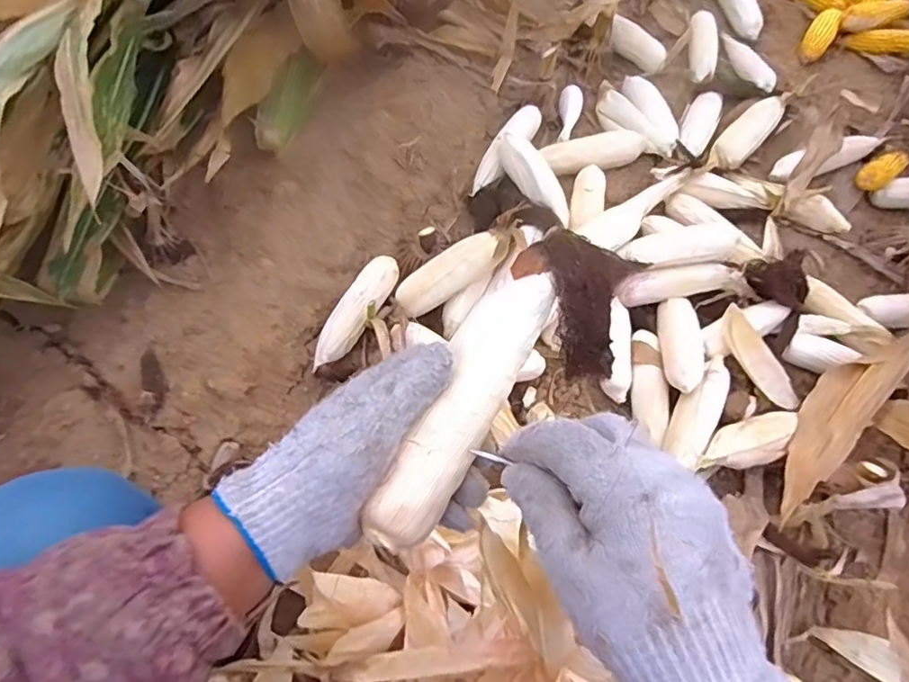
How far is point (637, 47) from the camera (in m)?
1.144
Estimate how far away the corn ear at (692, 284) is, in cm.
91.2
